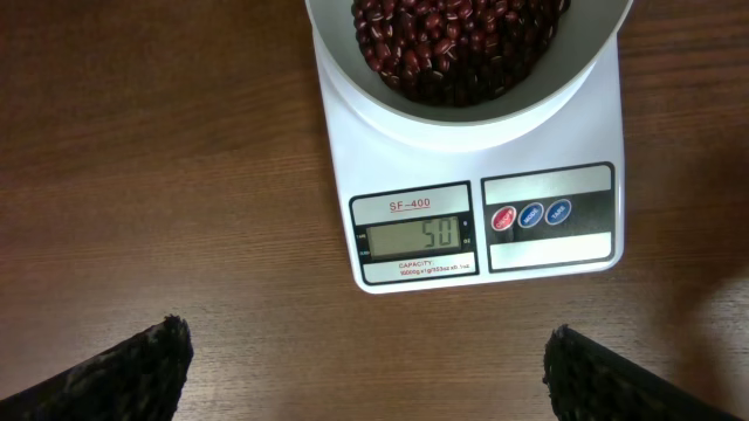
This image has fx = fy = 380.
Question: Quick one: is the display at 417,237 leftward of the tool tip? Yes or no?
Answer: No.

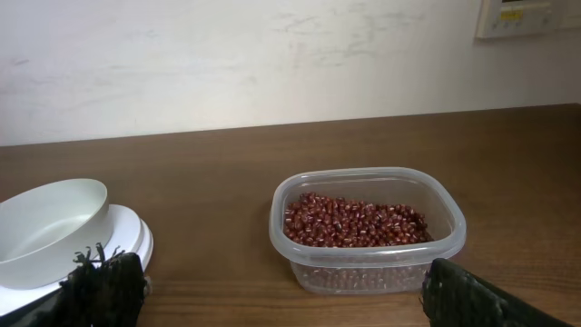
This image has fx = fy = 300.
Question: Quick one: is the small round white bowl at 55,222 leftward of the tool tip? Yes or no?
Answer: Yes.

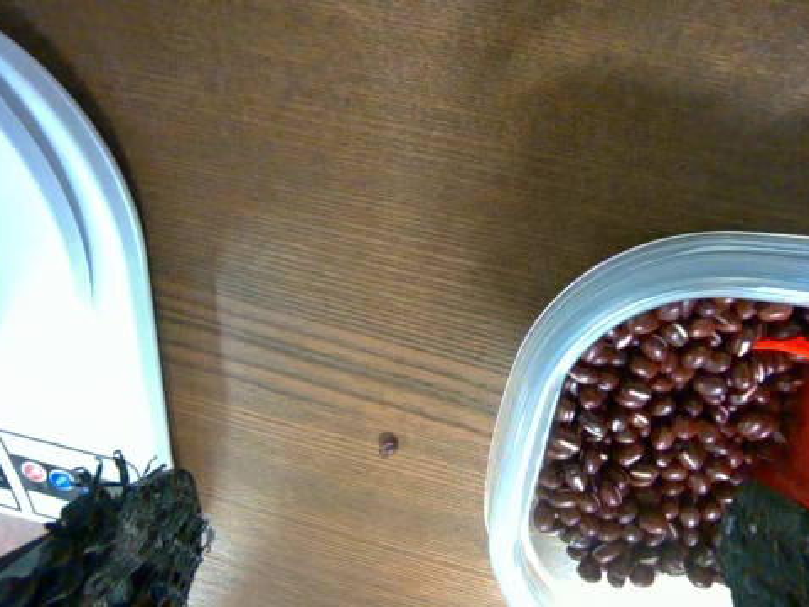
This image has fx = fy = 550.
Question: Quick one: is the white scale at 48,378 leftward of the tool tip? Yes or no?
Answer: Yes.

